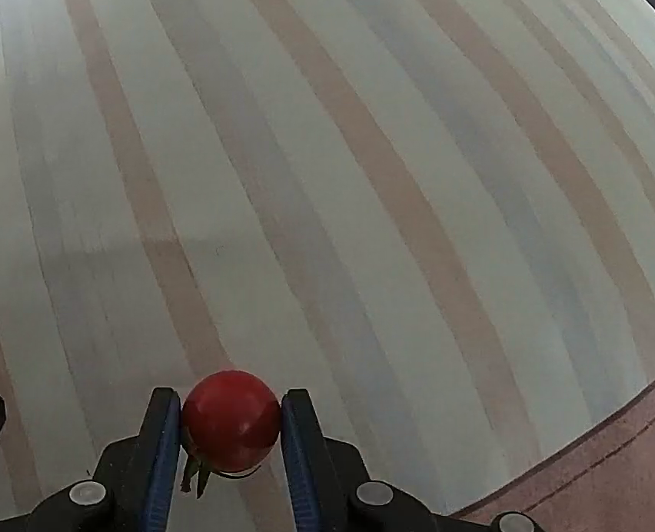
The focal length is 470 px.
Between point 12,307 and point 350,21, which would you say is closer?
point 12,307

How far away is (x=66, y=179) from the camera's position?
0.16 m

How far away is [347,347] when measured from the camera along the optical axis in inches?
5.62

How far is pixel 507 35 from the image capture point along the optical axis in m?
0.17

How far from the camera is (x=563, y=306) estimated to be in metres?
0.14

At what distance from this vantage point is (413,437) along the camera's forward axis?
135 mm

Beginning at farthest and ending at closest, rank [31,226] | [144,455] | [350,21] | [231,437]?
[350,21]
[31,226]
[231,437]
[144,455]

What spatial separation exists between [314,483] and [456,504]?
0.243 feet

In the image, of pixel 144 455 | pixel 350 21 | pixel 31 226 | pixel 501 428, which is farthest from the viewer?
pixel 350 21

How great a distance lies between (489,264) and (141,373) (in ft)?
0.39

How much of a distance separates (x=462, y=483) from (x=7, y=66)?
26.3cm

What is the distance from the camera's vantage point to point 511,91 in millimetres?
167

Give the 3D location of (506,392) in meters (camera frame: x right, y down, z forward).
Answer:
(0.057, 0.038, 0.138)

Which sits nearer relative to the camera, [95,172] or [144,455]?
[144,455]

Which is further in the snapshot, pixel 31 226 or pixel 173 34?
pixel 173 34

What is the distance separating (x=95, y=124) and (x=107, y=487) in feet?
0.49

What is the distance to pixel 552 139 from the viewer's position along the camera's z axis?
0.16 metres

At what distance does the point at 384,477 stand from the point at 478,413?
0.03m

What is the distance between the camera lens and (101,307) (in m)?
0.15

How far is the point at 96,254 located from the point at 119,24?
113 millimetres

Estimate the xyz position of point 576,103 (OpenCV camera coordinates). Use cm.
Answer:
(10.3, -6.4, 16.6)

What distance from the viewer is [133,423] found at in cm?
13.7

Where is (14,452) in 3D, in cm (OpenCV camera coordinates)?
(-10.9, 6.7, 13.3)
